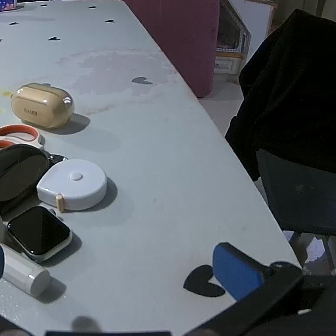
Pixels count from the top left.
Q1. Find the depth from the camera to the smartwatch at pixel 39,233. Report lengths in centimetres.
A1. approximately 20.8 cm

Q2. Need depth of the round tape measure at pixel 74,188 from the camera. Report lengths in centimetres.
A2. approximately 24.5 cm

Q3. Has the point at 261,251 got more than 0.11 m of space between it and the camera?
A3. yep

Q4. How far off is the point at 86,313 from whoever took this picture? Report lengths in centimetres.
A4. approximately 18.1 cm

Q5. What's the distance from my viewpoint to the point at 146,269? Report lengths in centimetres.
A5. approximately 21.6 cm

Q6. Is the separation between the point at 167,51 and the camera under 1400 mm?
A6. nope

